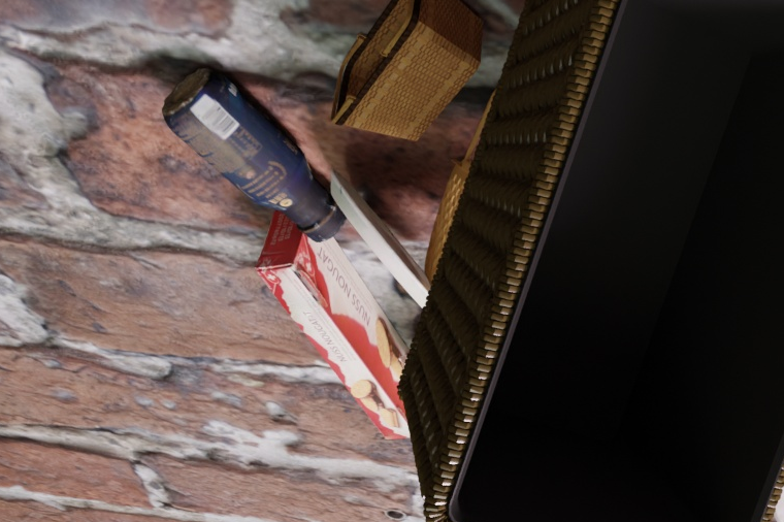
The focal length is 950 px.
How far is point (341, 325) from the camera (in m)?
0.860
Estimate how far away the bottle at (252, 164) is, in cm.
73.2
